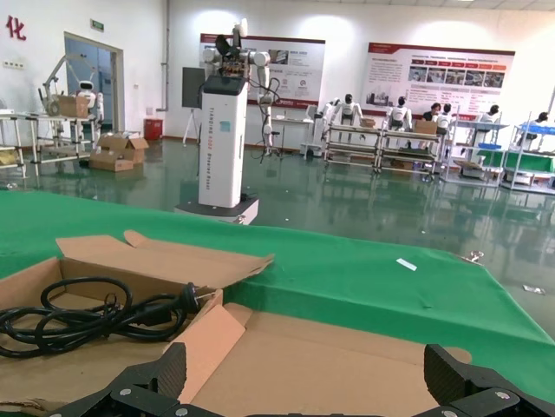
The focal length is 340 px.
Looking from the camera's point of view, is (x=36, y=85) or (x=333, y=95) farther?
(x=333, y=95)

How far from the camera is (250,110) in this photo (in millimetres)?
6302

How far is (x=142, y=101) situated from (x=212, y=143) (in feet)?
15.872

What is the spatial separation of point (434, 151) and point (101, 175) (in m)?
5.130

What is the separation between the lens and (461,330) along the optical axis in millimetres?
469

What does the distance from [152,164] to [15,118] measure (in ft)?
5.571

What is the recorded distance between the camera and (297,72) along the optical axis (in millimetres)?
6272

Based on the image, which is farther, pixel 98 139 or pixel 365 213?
pixel 98 139

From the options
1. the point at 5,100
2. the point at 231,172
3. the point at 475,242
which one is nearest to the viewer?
the point at 231,172

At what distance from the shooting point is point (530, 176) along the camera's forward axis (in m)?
5.409

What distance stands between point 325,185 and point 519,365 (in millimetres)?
4367

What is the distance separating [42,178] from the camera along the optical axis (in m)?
3.967

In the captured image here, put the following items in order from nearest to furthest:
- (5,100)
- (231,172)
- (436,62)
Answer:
(231,172) < (5,100) < (436,62)

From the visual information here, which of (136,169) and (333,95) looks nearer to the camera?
(136,169)

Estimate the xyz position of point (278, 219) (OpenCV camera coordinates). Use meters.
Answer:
(-0.006, 0.085, 3.340)

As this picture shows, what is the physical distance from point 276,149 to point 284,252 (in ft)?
19.782

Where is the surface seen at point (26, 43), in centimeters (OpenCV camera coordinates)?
(-342.7, -225.7, 455.3)

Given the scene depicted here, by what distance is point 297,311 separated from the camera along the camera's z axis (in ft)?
1.619

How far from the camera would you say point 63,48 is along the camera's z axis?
5049 mm

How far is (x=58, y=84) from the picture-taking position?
497.2cm

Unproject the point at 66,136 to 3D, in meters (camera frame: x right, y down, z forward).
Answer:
(-3.112, -1.077, 4.917)

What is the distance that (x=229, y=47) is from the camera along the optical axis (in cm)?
247.0

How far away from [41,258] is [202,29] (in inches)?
271.98
